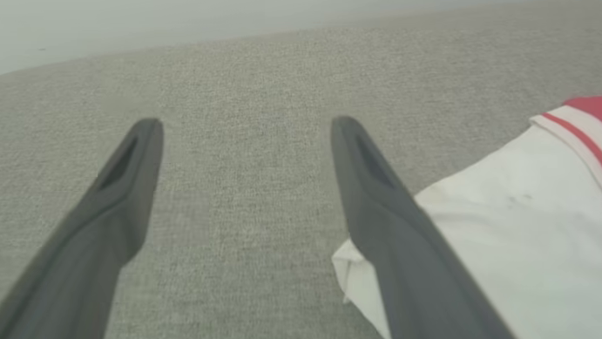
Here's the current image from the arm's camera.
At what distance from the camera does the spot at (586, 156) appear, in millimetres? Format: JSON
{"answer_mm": 190}

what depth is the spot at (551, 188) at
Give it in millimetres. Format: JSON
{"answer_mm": 182}

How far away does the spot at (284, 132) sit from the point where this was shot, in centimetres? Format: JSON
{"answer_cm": 22.9}

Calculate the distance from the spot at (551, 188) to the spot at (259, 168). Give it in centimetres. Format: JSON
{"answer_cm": 12.5}

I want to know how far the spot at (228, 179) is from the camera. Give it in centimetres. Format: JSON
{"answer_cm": 20.8}

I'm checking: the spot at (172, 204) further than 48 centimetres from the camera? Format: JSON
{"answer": false}

